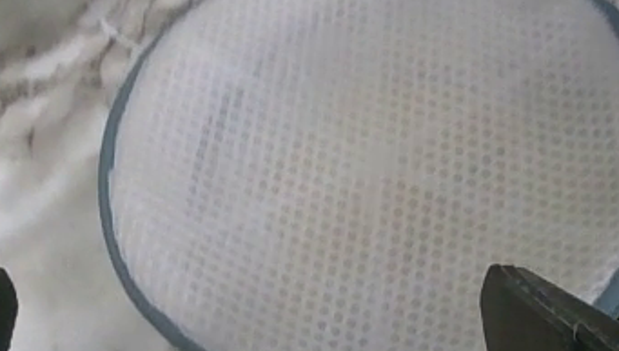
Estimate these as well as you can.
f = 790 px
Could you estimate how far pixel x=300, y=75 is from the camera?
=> Pixel x=300, y=75 lies at roughly 9.7in from the camera.
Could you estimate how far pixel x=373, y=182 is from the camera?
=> Pixel x=373, y=182 lies at roughly 9.1in from the camera.
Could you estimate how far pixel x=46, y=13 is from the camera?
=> Pixel x=46, y=13 lies at roughly 12.7in from the camera.
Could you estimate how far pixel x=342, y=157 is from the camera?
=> Pixel x=342, y=157 lies at roughly 9.3in from the camera.
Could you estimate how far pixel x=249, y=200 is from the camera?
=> Pixel x=249, y=200 lies at roughly 8.9in from the camera.
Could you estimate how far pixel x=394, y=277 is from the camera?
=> Pixel x=394, y=277 lies at roughly 8.5in from the camera.
